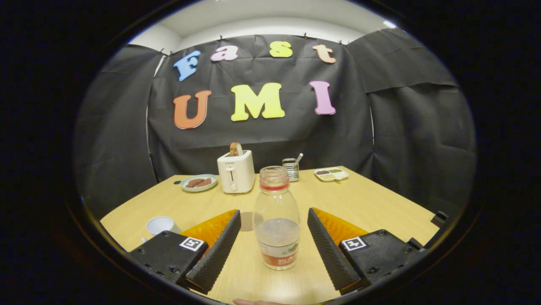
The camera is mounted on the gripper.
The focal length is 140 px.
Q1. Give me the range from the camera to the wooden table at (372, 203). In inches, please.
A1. roughly 13 inches

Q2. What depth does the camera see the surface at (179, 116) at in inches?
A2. roughly 31 inches

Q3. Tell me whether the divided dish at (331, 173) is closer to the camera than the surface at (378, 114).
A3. yes

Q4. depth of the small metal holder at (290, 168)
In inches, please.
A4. roughly 24 inches

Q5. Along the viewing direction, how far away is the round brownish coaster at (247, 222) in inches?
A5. roughly 13 inches

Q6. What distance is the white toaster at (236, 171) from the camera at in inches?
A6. roughly 20 inches

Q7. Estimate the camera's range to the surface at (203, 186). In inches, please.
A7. roughly 21 inches

